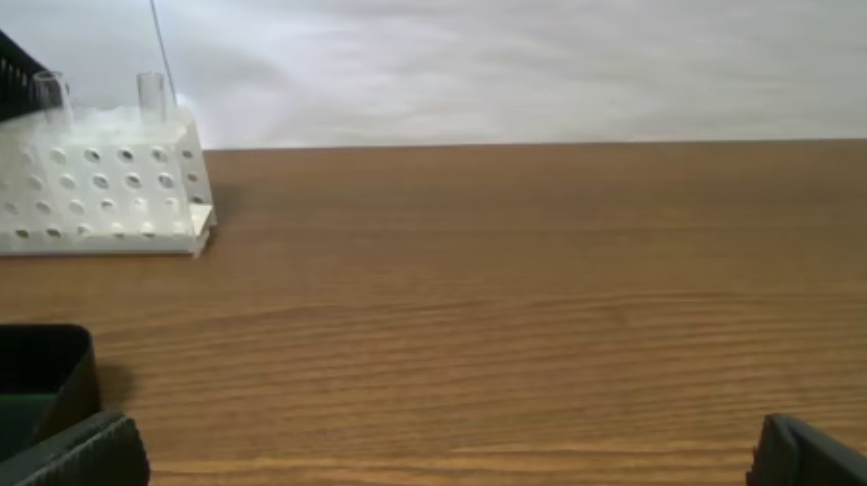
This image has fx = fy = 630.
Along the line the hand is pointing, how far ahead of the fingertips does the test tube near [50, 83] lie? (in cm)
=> 33.8
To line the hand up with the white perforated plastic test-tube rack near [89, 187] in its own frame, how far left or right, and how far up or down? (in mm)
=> left 254 / down 87
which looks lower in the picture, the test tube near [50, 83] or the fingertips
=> the fingertips
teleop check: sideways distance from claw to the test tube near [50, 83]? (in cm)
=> left 26.7
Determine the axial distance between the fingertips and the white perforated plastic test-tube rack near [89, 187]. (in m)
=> 0.327
